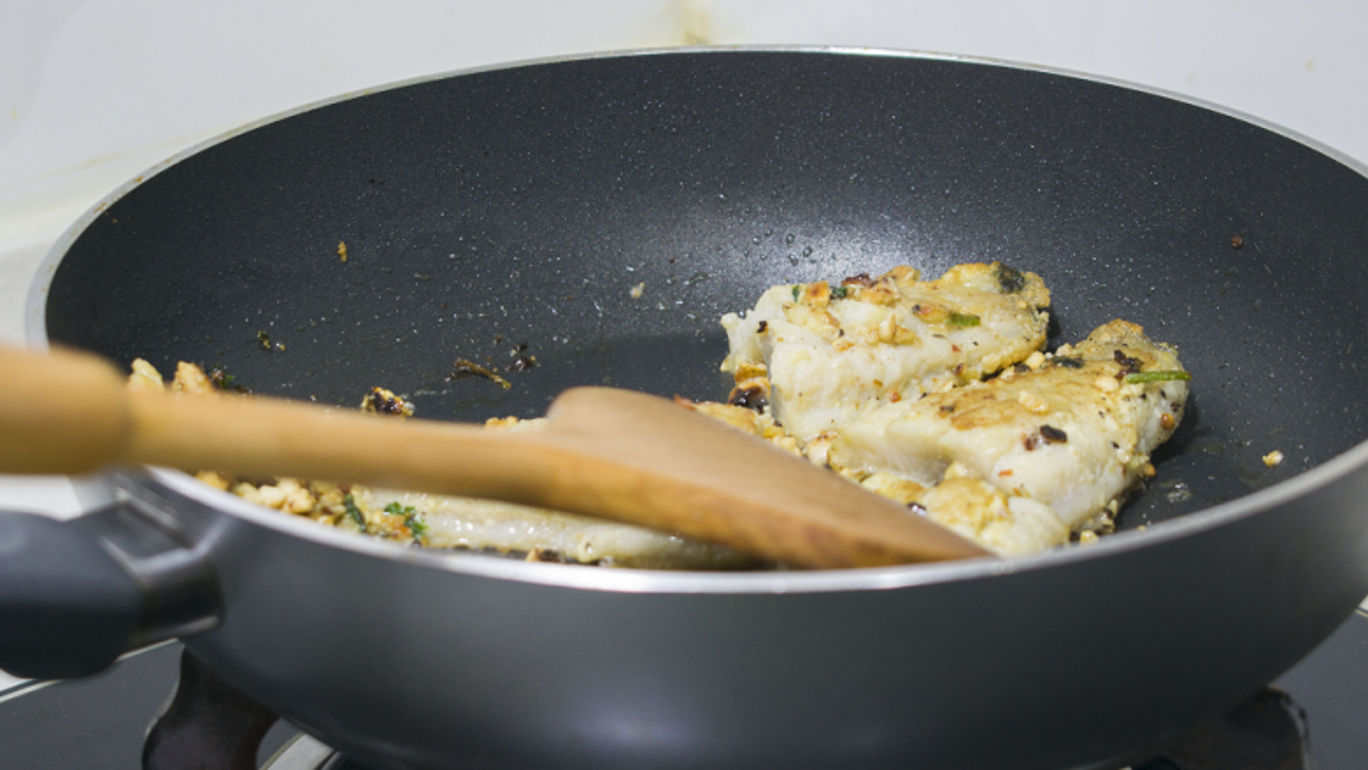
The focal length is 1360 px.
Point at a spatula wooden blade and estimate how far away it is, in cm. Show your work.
Location: (735, 486)
Edges: (549, 423), (988, 553)
Size in pixels = √((988 - 549)² + (553 - 423)²) = 458 px
Real size ≈ 7.7 cm
Depth = focal length × real size / size in pixels = 1360 × 7.7 / 458 = 22.9 cm
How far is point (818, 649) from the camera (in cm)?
21.0
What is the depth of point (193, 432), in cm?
19.1
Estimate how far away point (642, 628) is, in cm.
20.9
